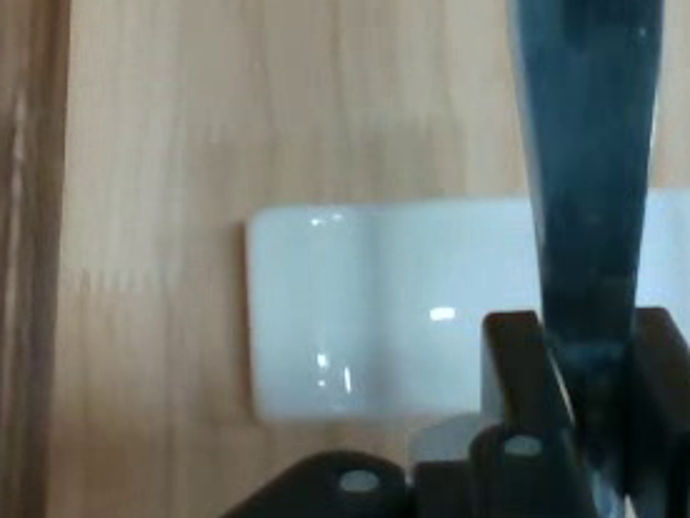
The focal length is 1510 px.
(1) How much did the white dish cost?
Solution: Can't tell from a photo.
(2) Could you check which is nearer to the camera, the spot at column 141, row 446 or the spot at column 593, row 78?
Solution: spot at column 593, row 78
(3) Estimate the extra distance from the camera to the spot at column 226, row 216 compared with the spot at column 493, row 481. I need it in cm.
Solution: 17.5
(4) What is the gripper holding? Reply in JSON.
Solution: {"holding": "long, shiny metal object"}
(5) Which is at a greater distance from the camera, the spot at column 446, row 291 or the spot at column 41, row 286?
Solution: spot at column 446, row 291
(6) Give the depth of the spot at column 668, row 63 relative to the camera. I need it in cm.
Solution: 31.2
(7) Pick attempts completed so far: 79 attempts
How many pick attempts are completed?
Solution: 79 attempts have been completed so far.
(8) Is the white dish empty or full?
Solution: The part of the white dish in view looks empty.
